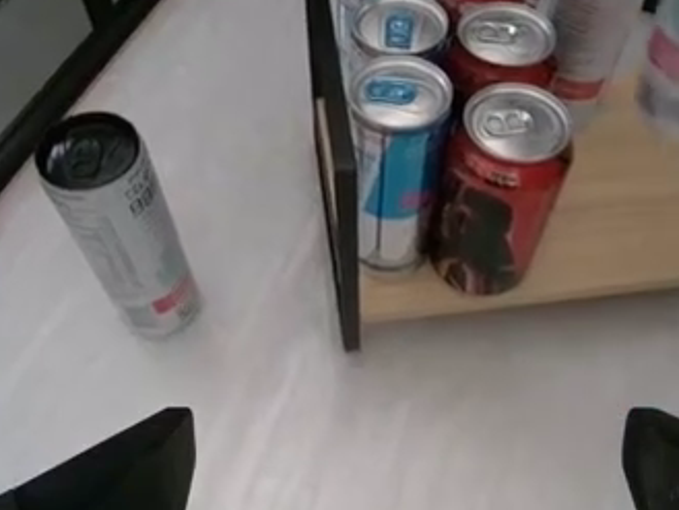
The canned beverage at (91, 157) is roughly 52 mm across.
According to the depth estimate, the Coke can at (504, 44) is 361 mm from the camera.
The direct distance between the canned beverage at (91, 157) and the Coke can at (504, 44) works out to 227 mm.
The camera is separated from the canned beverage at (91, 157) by 339 mm.
